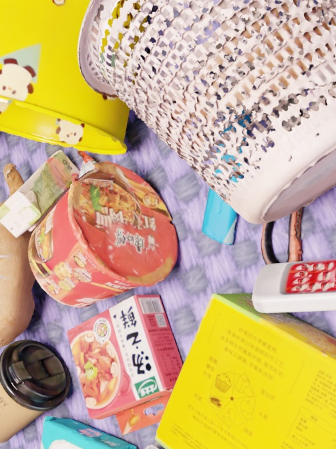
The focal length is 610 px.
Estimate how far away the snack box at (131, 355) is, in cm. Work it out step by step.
Edge pixels: (109, 308), (148, 425)
True span ≈ 13.4 cm
Span in pixels = √((148 − 109)² + (425 − 308)²) = 123 px
Distance from the camera = focal length × true span / span in pixels = 610 × 13.4 / 123 = 66.5 cm
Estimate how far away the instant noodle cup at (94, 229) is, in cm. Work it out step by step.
Edge pixels: (139, 175), (60, 303)
True span ≈ 15.9 cm
Span in pixels = √((139 − 60)² + (303 − 175)²) = 150 px
Distance from the camera = focal length × true span / span in pixels = 610 × 15.9 / 150 = 64.7 cm
